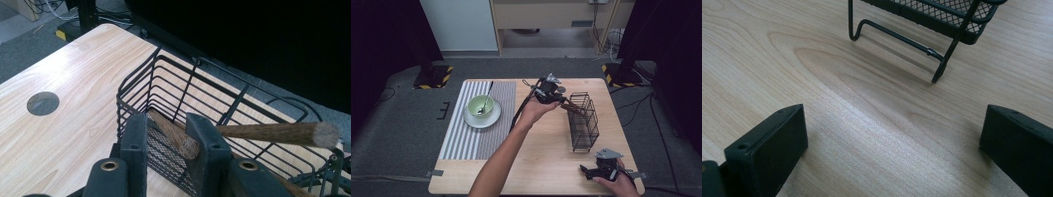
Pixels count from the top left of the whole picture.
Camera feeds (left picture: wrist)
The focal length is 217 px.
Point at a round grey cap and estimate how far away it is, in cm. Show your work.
Position in the image: (42, 102)
Opposite edges: (28, 110), (56, 96)
Apparent size = √((56 - 28)² + (110 - 96)²) = 31 px
Physical size ≈ 4.8 cm
Depth = focal length · physical size / apparent size = 217 · 4.8 / 31 = 33.6 cm
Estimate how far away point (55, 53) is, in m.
0.417
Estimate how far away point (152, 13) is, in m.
1.257
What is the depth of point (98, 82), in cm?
38.3
